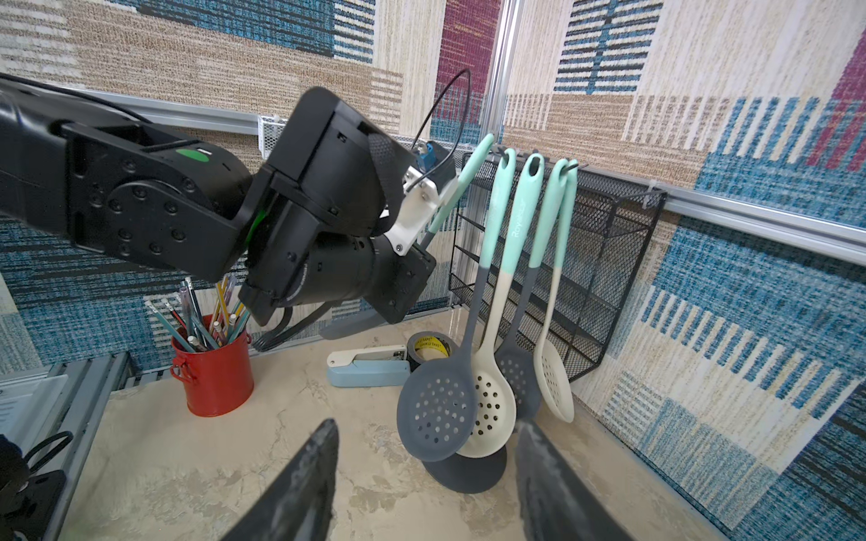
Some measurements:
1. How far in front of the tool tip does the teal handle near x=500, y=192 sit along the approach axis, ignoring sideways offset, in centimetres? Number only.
24.0
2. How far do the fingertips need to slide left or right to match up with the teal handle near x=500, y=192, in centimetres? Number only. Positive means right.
7.0
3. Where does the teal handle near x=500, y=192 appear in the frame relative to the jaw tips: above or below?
above
